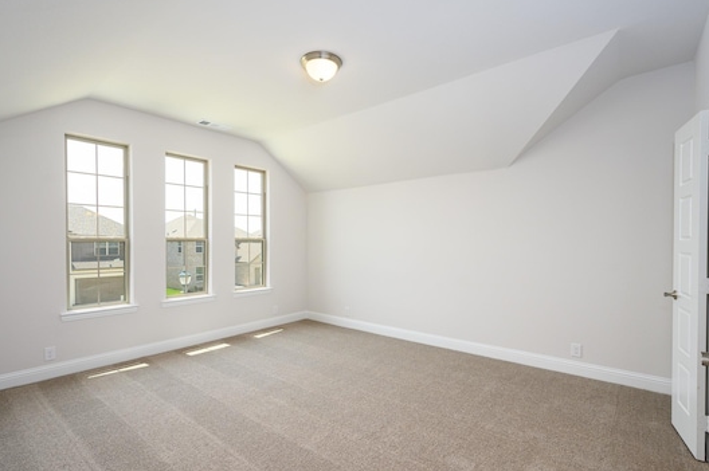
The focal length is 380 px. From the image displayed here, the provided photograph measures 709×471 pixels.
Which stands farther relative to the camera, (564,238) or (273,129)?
(273,129)

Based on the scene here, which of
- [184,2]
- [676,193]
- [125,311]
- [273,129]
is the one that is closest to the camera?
[184,2]

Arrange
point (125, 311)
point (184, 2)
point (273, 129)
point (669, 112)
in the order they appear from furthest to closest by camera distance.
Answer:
point (273, 129), point (125, 311), point (669, 112), point (184, 2)

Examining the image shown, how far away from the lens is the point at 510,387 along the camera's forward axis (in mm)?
3525

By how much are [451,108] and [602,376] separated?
3035 mm

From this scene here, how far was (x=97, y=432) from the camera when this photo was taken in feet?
8.73

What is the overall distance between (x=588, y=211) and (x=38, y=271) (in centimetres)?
546

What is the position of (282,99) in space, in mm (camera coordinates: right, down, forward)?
(-750, -1409, 3970)

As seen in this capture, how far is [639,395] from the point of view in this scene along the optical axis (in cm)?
331

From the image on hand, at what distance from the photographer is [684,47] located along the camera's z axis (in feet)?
9.95

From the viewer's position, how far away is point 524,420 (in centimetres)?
287

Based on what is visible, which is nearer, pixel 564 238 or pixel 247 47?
pixel 247 47

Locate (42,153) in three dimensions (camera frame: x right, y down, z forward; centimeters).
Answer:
(-307, -80, 371)

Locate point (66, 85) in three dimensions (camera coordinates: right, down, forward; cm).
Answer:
(-243, -127, 321)

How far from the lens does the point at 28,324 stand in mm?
3573

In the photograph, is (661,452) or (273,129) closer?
(661,452)

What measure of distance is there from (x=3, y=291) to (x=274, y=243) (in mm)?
3230

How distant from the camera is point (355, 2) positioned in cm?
238

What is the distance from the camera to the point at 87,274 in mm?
4076

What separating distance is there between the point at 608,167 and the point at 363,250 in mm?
3225

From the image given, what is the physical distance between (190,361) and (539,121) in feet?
14.6

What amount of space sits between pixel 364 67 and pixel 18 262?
3.68 metres

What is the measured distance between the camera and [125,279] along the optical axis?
4.36 m
